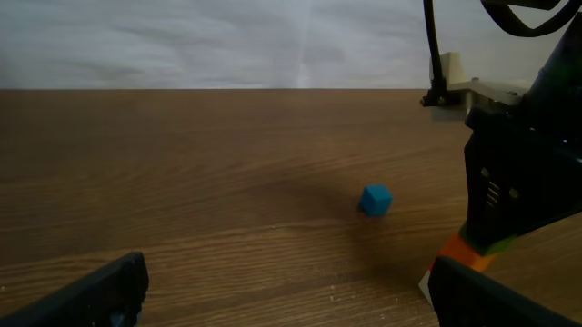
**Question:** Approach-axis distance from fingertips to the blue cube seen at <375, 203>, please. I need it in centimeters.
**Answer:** around 23.2 centimeters

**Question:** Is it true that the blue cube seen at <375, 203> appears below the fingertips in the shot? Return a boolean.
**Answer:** false

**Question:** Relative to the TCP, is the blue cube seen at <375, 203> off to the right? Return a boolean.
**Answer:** true

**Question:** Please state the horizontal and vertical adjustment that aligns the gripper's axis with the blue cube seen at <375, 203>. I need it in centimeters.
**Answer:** right 9.4 centimeters / down 12.6 centimeters

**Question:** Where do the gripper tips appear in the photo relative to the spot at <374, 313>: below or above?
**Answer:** above

